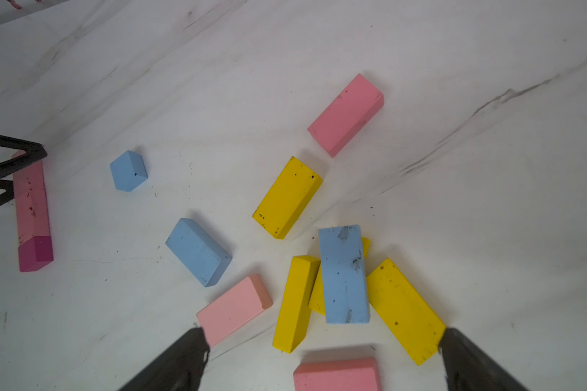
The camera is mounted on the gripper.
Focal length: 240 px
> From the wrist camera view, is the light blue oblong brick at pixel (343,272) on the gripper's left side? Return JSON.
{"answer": false}
